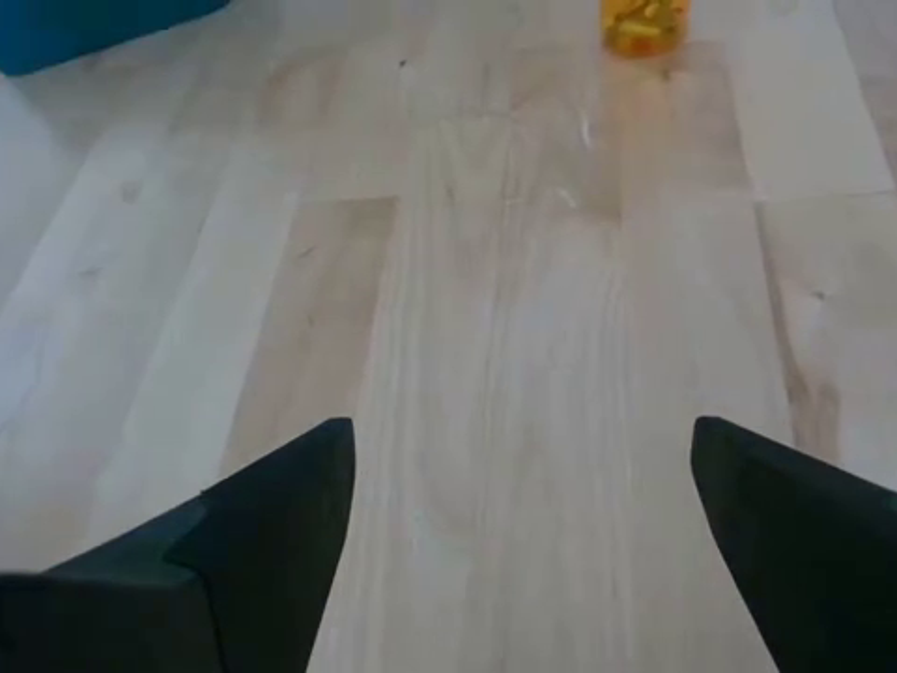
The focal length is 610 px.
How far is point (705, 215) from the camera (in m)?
0.22
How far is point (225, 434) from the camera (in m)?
0.22
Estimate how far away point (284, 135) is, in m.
0.30
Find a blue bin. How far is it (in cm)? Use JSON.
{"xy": [25, 34], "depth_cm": 38.4}
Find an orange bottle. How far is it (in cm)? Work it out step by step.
Position in the image: (647, 38)
Opposite edges: (602, 28), (684, 28)
Size in the image = 684 - 602 = 82 px
Real size ~ 3.6 cm
Depth = focal length * real size / size in the image = 610 * 3.6 / 82 = 26.8 cm
